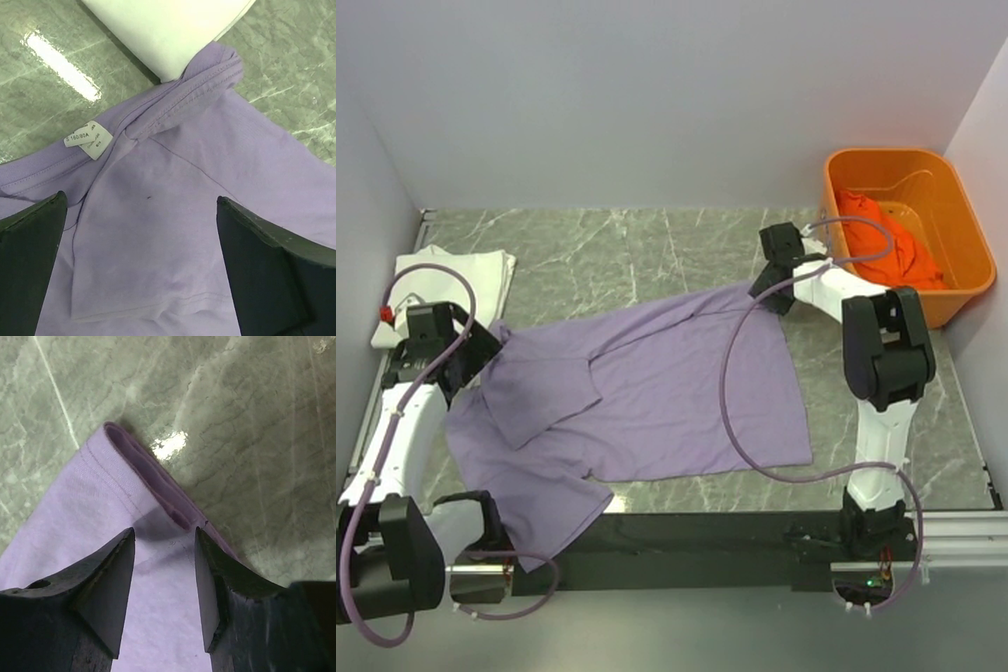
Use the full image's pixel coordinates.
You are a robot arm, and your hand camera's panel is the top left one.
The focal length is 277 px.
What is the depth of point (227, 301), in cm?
30.6
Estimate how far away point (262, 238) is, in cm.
8.9
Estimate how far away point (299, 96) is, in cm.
28.3
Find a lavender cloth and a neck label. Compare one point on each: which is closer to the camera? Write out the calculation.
Lavender cloth: at (209, 159), depth ≈ 25.7 cm
Neck label: at (87, 138), depth ≈ 22.2 cm
Comparison: 22.2 < 25.7
Closer: neck label
